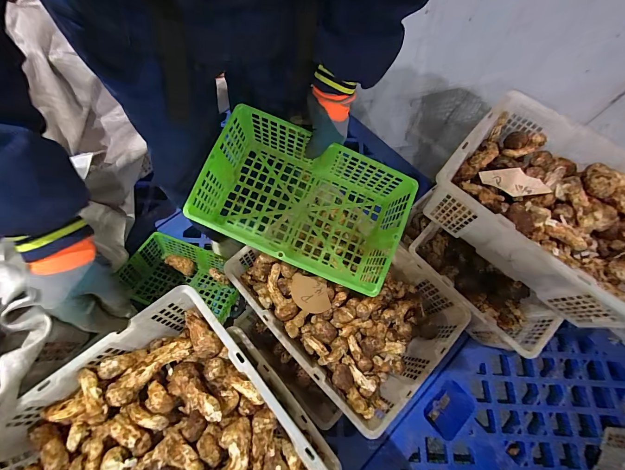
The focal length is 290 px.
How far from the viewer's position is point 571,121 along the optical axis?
2.481 ft

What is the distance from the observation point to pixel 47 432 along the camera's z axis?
44.9 centimetres

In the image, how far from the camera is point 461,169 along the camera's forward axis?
29.32 inches

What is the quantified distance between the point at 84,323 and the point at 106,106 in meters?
0.75

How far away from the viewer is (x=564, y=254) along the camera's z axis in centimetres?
66.5

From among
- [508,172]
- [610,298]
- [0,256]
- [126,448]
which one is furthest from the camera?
[508,172]

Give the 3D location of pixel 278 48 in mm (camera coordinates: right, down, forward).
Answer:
(-51, -280, 442)

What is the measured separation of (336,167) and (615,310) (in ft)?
1.98

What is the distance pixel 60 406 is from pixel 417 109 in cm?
120.6

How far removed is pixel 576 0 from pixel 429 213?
524mm

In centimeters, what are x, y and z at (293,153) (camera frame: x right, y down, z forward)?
(-3.9, -16.4, 58.6)

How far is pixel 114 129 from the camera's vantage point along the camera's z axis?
87.6 cm

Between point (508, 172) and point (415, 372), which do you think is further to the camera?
point (508, 172)

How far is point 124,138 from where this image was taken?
0.90 meters

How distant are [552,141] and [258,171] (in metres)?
0.78

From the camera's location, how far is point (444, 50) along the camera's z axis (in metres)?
0.88

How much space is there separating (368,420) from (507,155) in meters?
0.72

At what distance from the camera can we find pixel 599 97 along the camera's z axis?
694mm

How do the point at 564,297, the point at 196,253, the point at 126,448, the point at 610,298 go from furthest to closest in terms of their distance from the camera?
the point at 196,253 → the point at 564,297 → the point at 610,298 → the point at 126,448

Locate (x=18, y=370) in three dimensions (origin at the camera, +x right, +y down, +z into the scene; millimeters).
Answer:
(-412, 189, 410)

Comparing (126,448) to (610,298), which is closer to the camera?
(126,448)

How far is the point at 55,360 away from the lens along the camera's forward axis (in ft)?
1.81

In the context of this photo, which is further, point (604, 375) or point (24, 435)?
point (604, 375)
